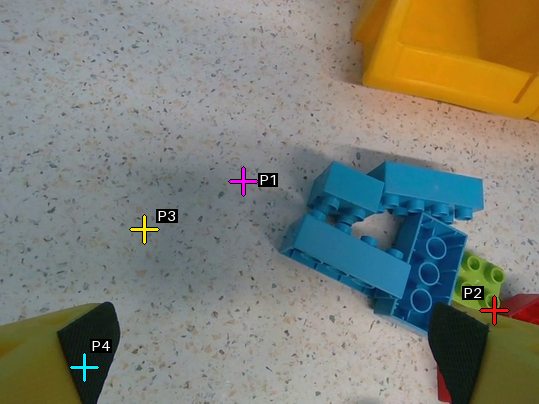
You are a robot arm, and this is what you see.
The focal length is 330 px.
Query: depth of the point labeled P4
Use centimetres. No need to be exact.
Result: 8 cm
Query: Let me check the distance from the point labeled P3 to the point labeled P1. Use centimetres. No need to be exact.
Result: 6 cm
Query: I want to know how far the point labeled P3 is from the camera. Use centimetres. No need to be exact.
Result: 18 cm
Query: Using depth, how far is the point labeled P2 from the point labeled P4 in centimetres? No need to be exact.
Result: 21 cm
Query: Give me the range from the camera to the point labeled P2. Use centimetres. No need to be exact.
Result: 19 cm
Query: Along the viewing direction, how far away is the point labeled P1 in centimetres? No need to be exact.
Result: 20 cm
